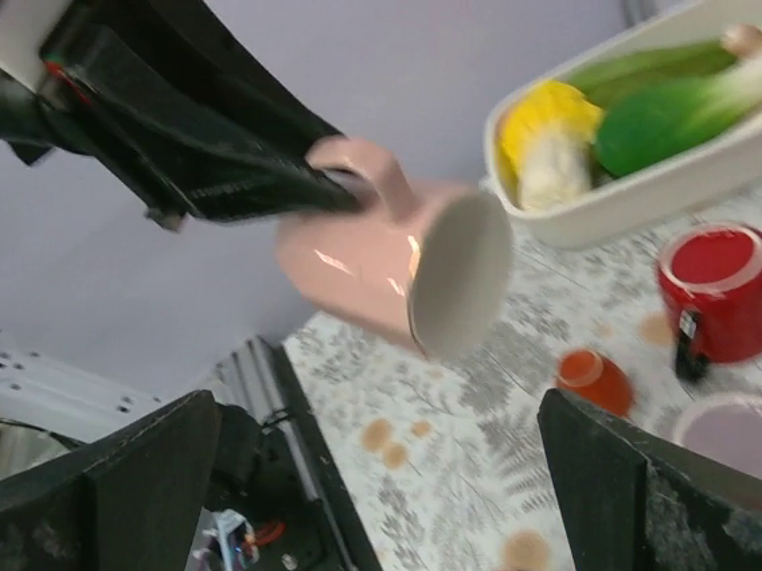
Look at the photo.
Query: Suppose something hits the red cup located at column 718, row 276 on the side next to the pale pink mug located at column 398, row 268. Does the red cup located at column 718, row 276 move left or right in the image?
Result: right
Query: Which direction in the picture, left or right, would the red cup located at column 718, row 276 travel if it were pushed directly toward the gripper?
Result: left
